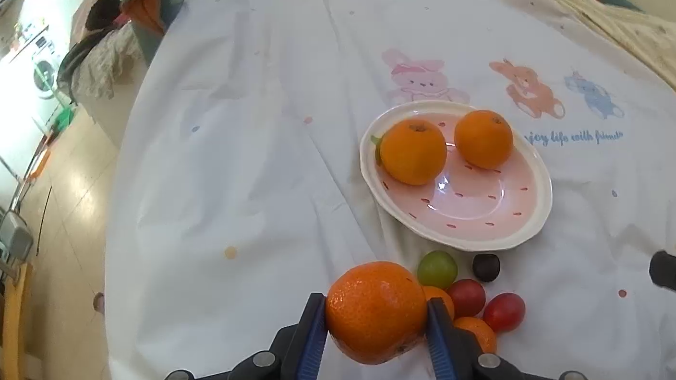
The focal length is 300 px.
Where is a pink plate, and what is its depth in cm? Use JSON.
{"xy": [494, 228], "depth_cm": 25.9}
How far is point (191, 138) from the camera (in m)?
0.268
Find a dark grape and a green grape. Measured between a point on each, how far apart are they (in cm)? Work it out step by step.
Dark grape: at (486, 266), depth: about 22.9 cm
Green grape: at (436, 266), depth: about 22.1 cm
Gap across the image: about 4.4 cm
Depth gap = 22.9 - 22.1 = 0.8 cm
Straight-line distance = sqrt(gap across the image^2 + depth gap^2) = sqrt(4.4^2 + 0.8^2) = 4.5 cm
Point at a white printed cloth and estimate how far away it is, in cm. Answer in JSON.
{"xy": [258, 162], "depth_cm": 25.6}
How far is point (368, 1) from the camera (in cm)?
46.6
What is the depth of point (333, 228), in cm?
23.9
